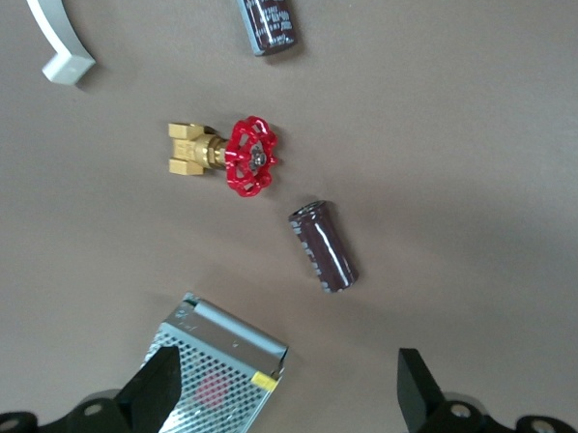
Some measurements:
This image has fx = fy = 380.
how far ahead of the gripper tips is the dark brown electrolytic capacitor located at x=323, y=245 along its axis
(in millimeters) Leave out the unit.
104

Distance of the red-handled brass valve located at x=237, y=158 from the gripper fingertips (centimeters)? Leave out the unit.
12.6

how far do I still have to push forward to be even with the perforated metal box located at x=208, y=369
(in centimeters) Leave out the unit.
12.0

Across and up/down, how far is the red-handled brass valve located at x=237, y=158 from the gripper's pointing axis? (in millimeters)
35 left, then 98 up

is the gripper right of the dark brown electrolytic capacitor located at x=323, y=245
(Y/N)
N.

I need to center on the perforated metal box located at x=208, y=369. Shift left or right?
left

